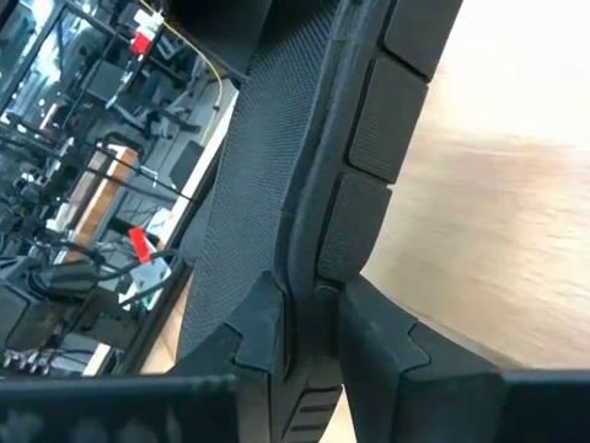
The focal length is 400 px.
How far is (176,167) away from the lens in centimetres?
202.0

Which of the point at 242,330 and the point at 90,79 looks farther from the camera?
the point at 90,79

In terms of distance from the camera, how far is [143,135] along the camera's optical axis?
13.278ft

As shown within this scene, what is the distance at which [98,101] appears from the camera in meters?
3.879

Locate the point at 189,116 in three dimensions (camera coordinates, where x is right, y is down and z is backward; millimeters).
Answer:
(-1159, -1157, -4340)

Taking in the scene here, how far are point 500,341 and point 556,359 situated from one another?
16mm

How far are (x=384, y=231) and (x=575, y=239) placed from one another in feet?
0.248

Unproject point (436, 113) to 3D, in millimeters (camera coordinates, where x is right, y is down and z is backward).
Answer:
(68, -51, -193)

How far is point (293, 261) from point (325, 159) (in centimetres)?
2.3

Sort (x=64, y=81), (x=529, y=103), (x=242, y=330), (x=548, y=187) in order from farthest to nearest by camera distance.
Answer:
(x=64, y=81) > (x=529, y=103) > (x=548, y=187) > (x=242, y=330)

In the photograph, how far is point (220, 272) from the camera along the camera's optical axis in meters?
0.150

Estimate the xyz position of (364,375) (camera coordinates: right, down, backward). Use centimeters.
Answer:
(1.3, 2.9, -7.6)

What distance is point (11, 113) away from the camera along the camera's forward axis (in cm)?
372.1

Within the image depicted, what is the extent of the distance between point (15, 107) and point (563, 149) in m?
4.669

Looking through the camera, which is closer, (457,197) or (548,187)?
(548,187)

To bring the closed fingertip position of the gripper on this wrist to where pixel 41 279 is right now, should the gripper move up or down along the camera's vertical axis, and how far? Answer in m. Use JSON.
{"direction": "down", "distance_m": 0.039}

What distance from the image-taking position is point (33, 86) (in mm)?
3737

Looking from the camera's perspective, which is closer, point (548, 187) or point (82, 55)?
point (548, 187)

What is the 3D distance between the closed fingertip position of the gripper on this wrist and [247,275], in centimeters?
3.1

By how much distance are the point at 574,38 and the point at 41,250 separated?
4.963ft

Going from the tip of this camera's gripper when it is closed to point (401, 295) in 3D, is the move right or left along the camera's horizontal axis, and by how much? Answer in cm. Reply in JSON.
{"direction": "right", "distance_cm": 3.7}

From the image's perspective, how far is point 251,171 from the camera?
5.77 inches

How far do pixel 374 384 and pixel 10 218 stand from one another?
150.4 cm

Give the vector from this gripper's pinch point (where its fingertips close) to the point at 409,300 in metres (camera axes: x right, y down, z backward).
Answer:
(0.040, 0.013, -0.050)

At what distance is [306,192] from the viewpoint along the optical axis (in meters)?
0.089

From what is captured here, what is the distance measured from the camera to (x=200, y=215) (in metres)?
0.460

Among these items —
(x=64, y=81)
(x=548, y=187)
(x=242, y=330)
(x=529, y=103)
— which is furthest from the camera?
(x=64, y=81)
